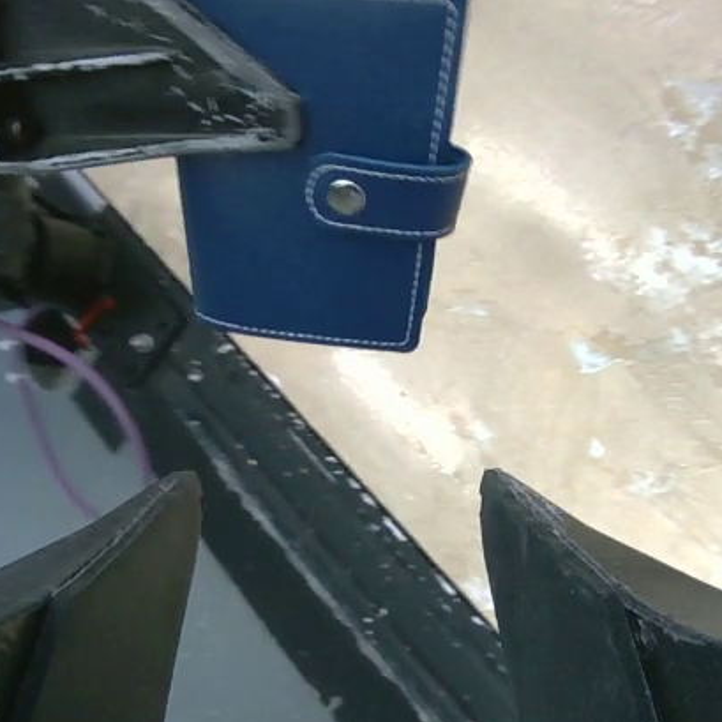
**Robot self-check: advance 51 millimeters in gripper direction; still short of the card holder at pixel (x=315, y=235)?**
Yes.

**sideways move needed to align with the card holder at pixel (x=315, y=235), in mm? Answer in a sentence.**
The lateral offset of the card holder at pixel (x=315, y=235) from the gripper fingertips is 6 millimeters left.

